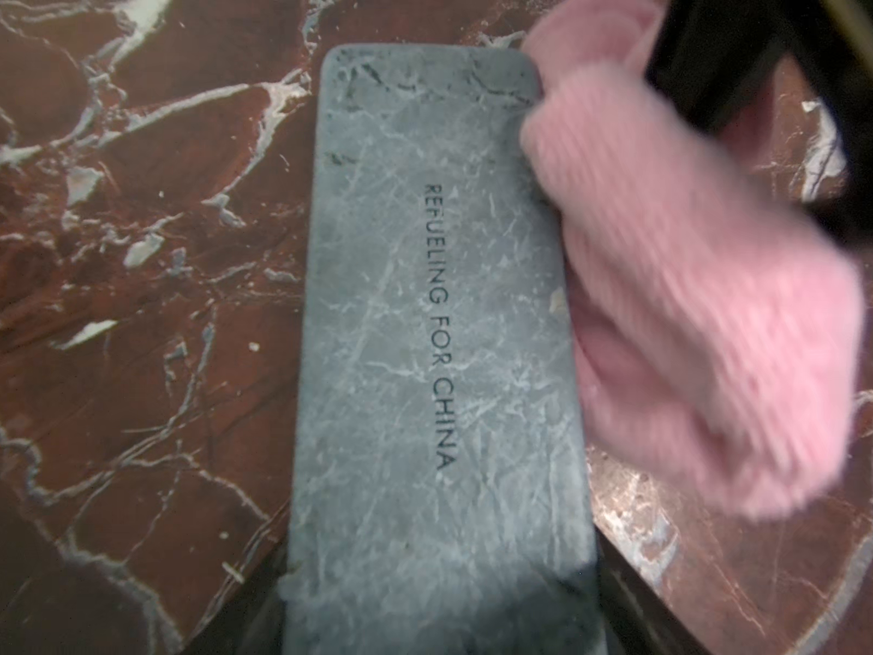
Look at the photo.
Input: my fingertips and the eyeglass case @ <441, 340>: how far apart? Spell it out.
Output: Five centimetres
